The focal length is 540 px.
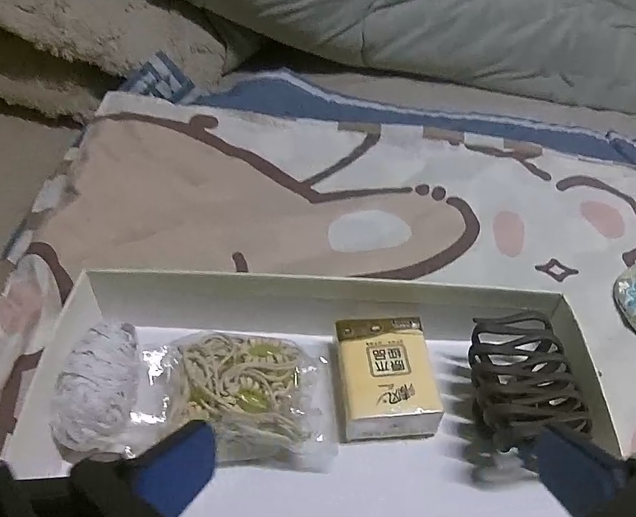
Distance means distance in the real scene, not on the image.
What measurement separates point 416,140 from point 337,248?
149 mm

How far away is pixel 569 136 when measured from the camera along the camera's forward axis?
550 mm

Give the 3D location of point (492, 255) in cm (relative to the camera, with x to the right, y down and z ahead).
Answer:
(13.6, -0.4, 40.6)

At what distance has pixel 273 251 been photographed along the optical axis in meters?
0.406

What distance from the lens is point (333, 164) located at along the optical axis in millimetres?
472

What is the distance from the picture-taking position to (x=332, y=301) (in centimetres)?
33.3

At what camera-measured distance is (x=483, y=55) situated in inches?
24.20

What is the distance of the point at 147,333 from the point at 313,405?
121 millimetres

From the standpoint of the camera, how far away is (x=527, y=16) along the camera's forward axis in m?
0.615

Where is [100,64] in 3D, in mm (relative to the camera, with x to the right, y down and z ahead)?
(-234, -208, 514)

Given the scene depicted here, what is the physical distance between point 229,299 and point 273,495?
0.124m

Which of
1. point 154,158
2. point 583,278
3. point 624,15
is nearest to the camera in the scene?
point 583,278

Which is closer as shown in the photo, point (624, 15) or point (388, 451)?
point (388, 451)

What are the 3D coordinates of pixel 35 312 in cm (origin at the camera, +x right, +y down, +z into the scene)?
(-19.6, 3.3, 33.4)

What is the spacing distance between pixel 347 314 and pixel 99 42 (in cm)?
40.7

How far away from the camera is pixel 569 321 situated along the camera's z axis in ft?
1.025

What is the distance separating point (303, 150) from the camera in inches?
18.77

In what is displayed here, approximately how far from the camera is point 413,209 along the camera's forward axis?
43.7 cm

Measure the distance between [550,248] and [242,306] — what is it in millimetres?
256

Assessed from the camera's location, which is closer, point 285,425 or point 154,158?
point 285,425

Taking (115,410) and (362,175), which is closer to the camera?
(115,410)

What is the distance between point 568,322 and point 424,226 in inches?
5.81

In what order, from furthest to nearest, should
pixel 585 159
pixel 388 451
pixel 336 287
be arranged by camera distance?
pixel 585 159 > pixel 336 287 > pixel 388 451
